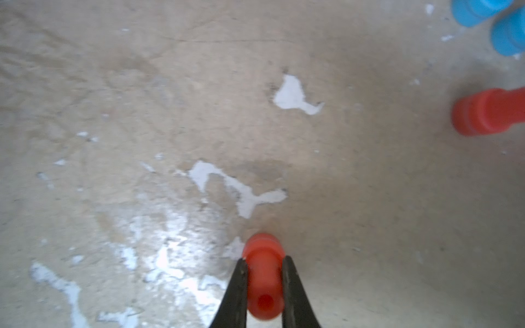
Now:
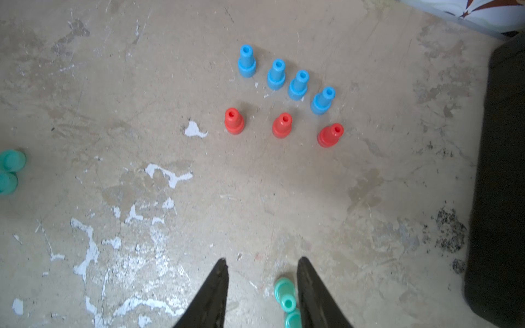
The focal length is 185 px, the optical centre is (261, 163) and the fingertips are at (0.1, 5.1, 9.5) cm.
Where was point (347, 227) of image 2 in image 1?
out of view
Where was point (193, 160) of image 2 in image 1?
[289, 162]
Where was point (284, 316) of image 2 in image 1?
out of view
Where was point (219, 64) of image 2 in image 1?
out of view
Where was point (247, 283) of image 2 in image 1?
out of view
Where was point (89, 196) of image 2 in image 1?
[68, 218]
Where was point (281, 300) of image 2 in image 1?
out of view
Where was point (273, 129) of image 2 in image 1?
[453, 116]
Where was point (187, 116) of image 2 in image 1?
[280, 62]
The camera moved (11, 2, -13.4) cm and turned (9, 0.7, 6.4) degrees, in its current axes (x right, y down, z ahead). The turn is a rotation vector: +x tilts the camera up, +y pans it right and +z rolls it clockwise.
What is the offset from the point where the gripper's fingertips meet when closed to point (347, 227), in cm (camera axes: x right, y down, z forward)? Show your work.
Match in image 1: out of view, so can't triangulate
Depth by eye ≈ 25.2 cm
Right of the camera ≈ 11.8 cm
Down from the camera ≈ 8.2 cm
From the fingertips = (right, down, depth) − fingertips = (11.8, 8.2, 25.2) − (0.1, 5.1, 9.5) = (11.7, 3.1, 15.7) cm
Between the fingers? no
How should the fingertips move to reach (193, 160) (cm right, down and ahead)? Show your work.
Match in image 1: (289, 162)
Lens distortion: small
Corrected for the turn = (289, 162) rotated by (-9, -0.7, -6.4) degrees = (288, 188)
Shift in x = 288 − 193 = 95 px
Pixels from centre = 288 − 261 = 27 px
Depth = (focal length × move right − pixels from centre × move ahead) / shift = (185 × 11 − 27 × (-13.4)) / 95 = (2035 − (-361.8)) / 95 = 2396.8 / 95 = 25.2 cm
Right of the camera = (x − centre x) × depth / focal length = (193 − 261) × 25.2 / 185 = -9.3 cm
Down from the camera = (y − centre y) × depth / focal length = (160 − 163) × 25.2 / 185 = -0.4 cm
From the fingertips = (right, down, depth) − fingertips = (-9.3, -0.4, 25.2) − (0.1, 5.1, 9.5) = (-9.4, -5.5, 15.7) cm
Between the fingers? no
